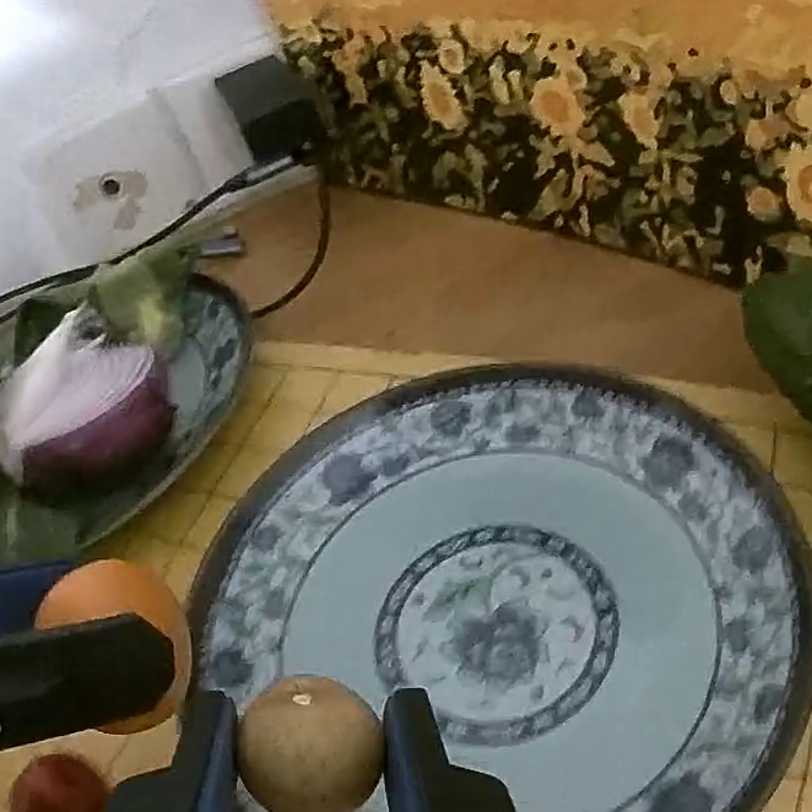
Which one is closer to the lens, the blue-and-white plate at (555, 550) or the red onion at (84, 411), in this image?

The blue-and-white plate.

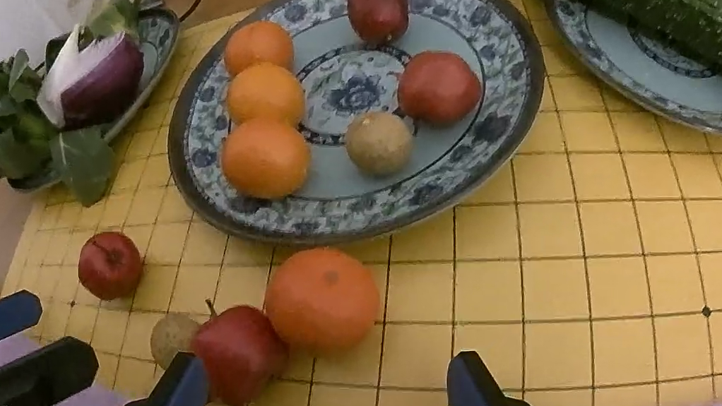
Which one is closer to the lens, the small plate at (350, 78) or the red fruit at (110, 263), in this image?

The red fruit.

